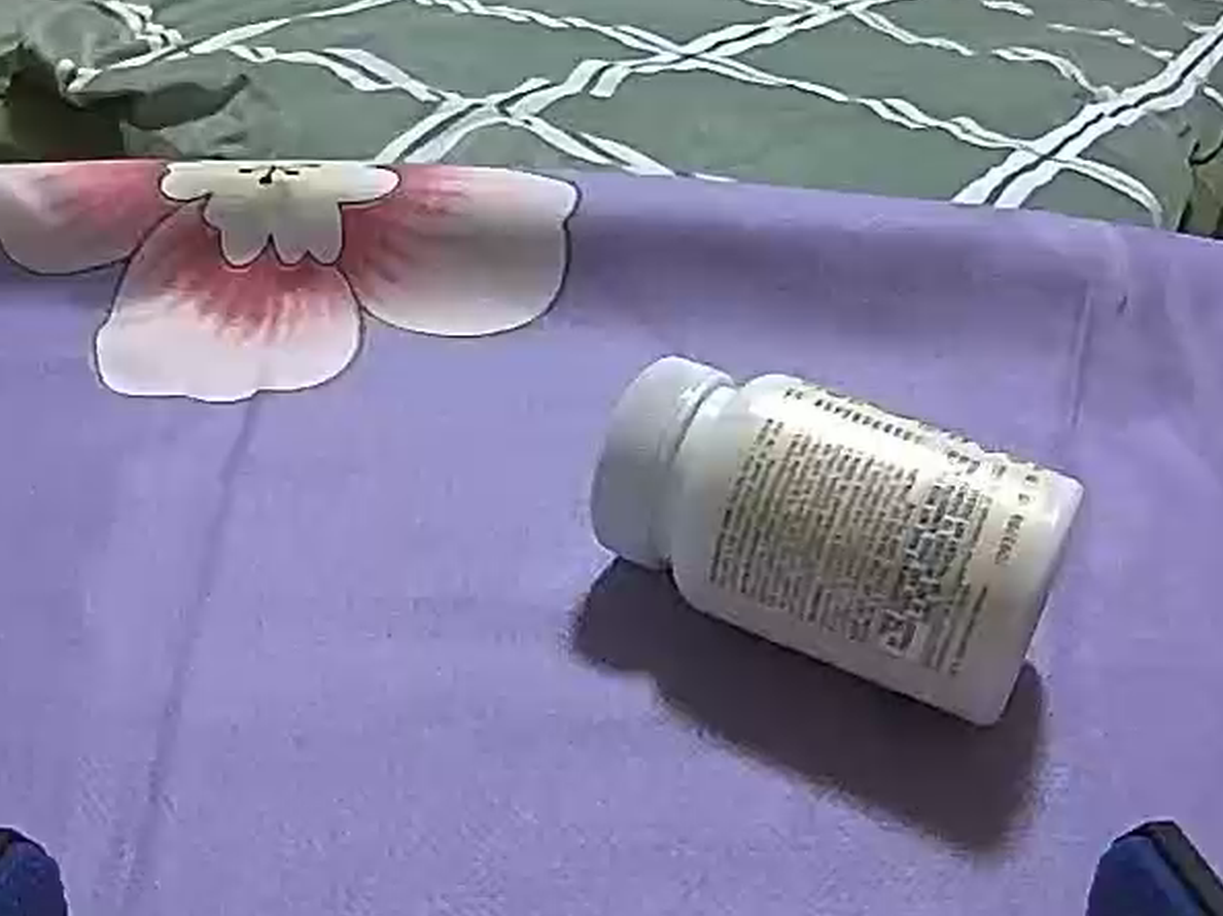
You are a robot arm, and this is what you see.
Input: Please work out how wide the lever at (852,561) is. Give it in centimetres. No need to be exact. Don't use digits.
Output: Lever not visible
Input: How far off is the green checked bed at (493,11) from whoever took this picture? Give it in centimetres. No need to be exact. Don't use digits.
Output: One hundred sixteen centimetres
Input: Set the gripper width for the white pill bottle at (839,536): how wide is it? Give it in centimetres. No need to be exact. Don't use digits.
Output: Five centimetres
